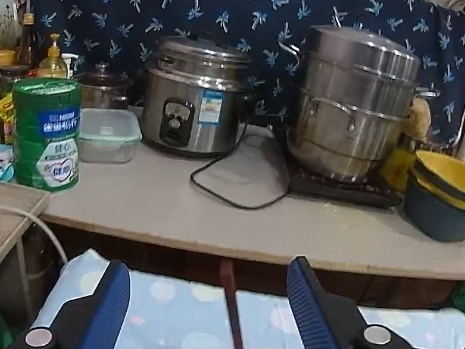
<question>If this photo were printed as a transparency, would the steel steamer pot at (x=355, y=105) appear on the right or left when viewed face-down?</question>
<answer>left</answer>
<question>Pushing the steel steamer pot at (x=355, y=105) leftward: does that bring it nearer the image centre?</question>
<answer>yes</answer>
